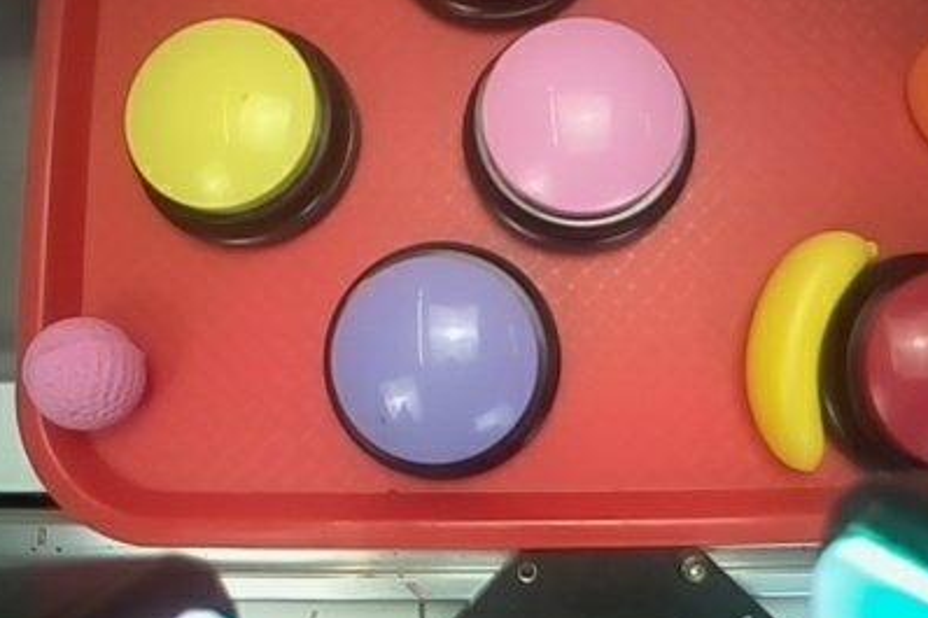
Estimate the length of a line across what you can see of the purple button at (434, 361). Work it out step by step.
Real size ~ 7.6 cm
Edges: (327, 361), (553, 361)
Apparent size = 553 - 327 = 226 px
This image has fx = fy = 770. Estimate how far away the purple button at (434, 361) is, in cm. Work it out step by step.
Distance = focal length * real size / apparent size = 770 * 7.6 / 226 = 25.9 cm
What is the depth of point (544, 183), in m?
0.264
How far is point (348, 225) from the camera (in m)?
0.293
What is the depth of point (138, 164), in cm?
26.1
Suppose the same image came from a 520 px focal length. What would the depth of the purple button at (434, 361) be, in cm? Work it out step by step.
Distance = focal length * real size / apparent size = 520 * 7.6 / 226 = 17.5 cm
